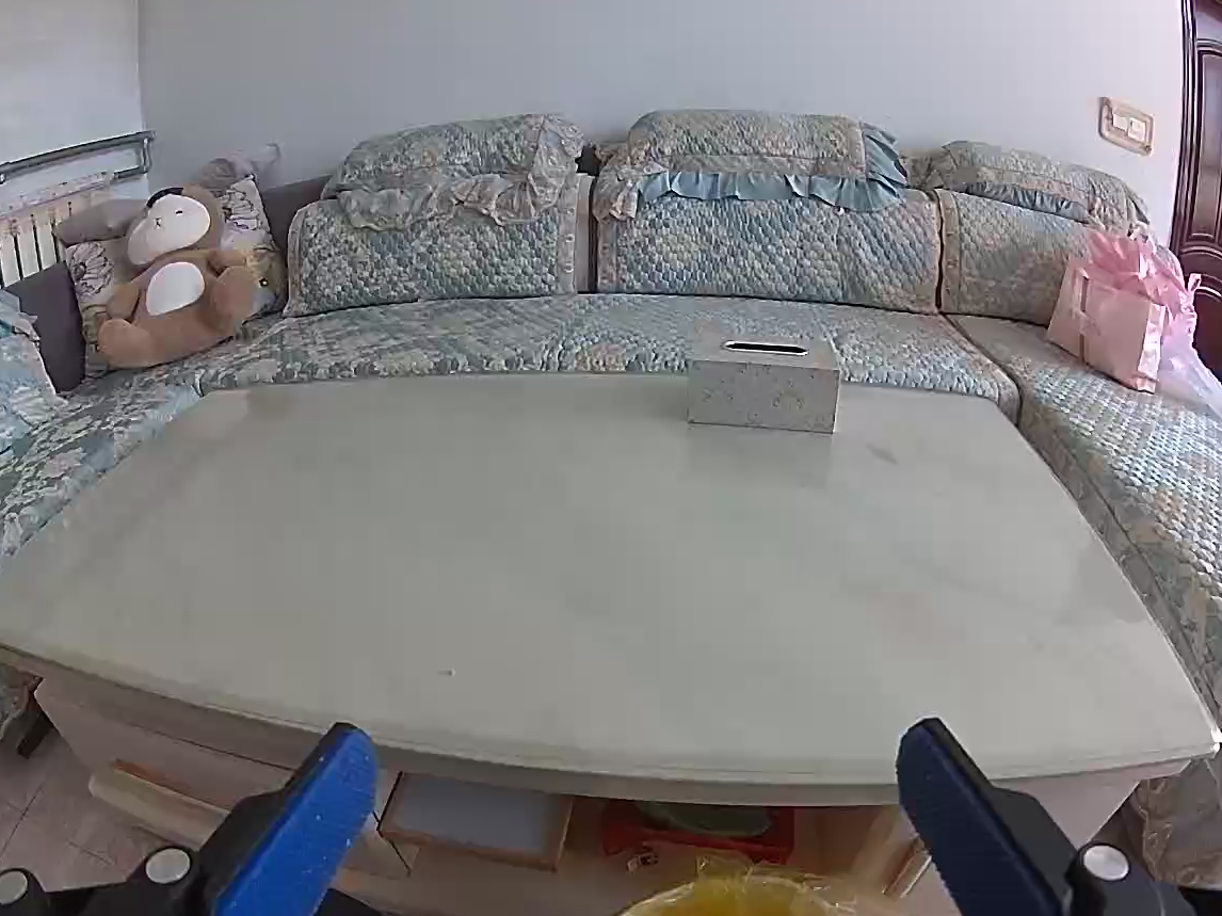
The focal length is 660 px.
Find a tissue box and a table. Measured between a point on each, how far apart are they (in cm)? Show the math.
Tissue box: pixel (764, 396), depth ≈ 78.2 cm
Table: pixel (601, 572), depth ≈ 57.3 cm
Gap across the image ≈ 27.8 cm
Depth gap = 78.2 − 57.3 = 20.9 cm
Total distance = √(gap across the image² + depth gap²) = √(27.8² + 20.9²) = 34.8 cm
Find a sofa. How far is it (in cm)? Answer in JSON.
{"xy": [601, 273], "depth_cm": 164.5}
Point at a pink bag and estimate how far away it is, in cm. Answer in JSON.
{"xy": [1119, 326], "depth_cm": 115.7}
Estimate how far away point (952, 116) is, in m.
1.58
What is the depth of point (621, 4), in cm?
151.4
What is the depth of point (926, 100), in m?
1.57
